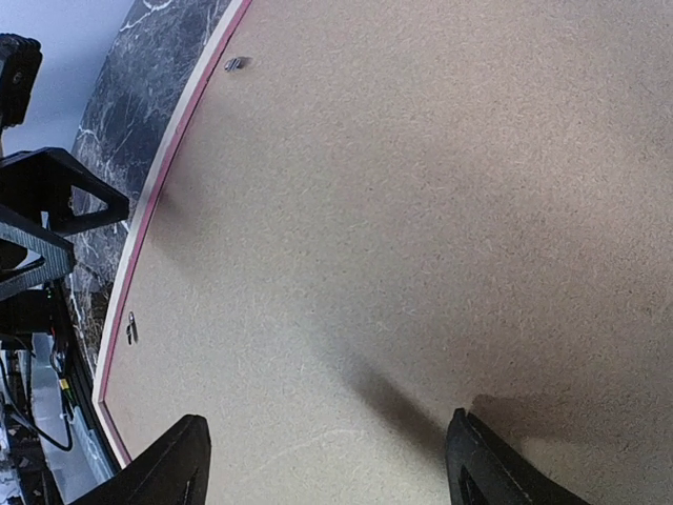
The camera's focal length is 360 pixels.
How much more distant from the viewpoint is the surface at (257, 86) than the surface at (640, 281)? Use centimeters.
Looks like 9.5cm.
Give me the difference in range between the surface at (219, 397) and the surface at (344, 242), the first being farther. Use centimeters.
Something like 3.5cm.
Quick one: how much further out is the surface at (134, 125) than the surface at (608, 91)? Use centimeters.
I'd say 21.4cm.
